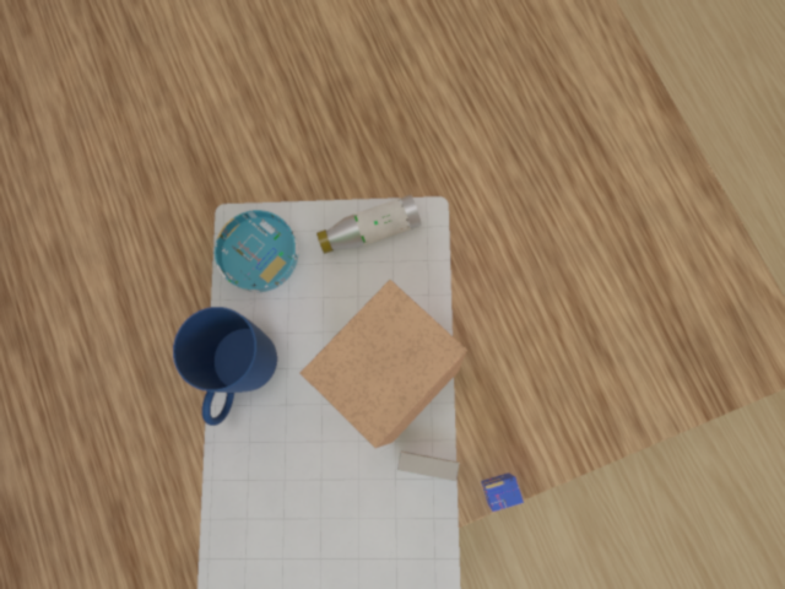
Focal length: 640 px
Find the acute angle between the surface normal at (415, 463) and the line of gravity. 0°
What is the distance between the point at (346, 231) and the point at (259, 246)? 5.0 in
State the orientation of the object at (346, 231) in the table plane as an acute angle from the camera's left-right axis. 19°
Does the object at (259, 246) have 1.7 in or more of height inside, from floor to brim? no
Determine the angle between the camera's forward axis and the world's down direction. 12°
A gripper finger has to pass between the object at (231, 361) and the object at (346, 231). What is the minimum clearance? 4.9 in
